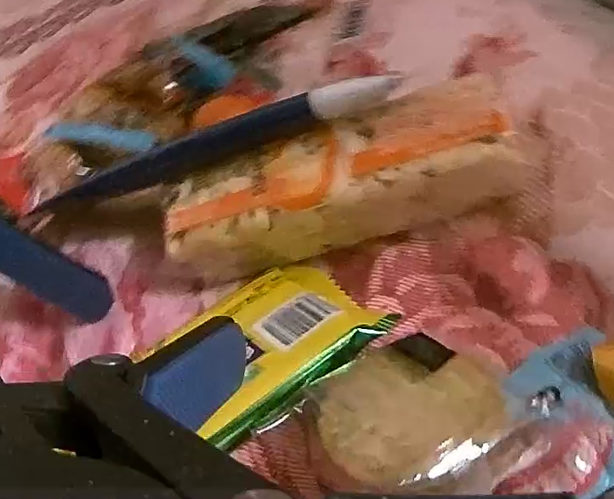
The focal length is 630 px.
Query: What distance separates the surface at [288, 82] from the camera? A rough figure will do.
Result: 28 centimetres.
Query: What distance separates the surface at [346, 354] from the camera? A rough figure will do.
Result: 18 centimetres.
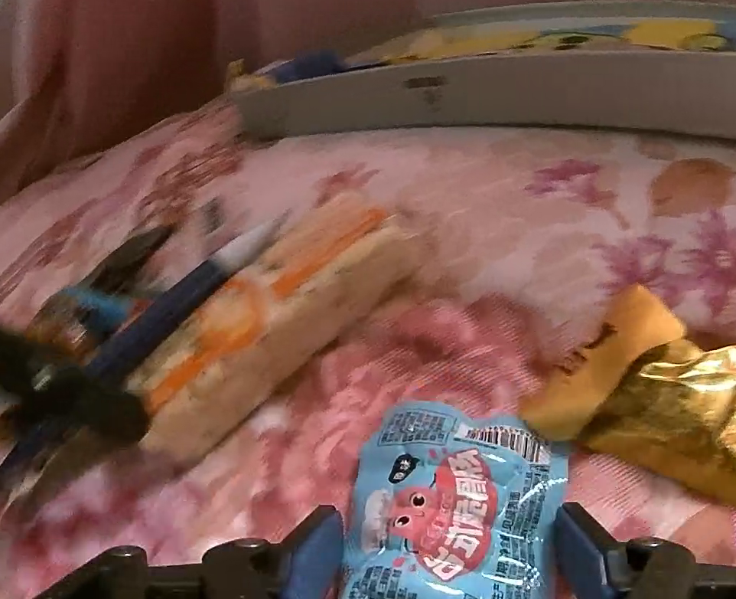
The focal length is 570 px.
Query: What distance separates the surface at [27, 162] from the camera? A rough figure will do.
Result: 57 centimetres.
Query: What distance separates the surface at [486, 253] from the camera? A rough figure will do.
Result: 21 centimetres.
